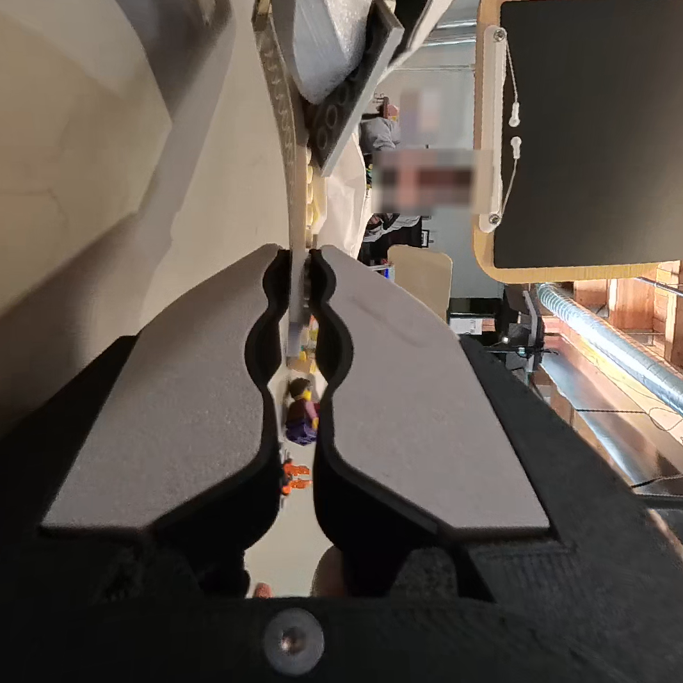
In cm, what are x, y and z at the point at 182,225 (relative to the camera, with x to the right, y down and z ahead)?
(-4.9, -3.6, 15.1)

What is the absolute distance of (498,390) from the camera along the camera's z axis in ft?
0.29

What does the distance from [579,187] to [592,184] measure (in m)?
0.01

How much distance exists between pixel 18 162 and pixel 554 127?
59.3 cm

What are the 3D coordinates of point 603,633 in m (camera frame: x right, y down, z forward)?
(0.027, 0.030, 0.060)

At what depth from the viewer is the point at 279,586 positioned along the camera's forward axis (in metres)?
0.29

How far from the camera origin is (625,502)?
0.07m

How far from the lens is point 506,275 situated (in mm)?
603

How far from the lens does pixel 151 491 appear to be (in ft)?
0.23

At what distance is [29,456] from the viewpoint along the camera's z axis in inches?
2.83

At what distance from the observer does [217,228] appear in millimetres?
181

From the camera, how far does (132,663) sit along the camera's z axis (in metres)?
0.05

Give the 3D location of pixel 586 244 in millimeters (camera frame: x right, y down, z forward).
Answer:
(277, -116, 601)

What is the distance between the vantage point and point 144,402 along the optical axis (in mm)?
81
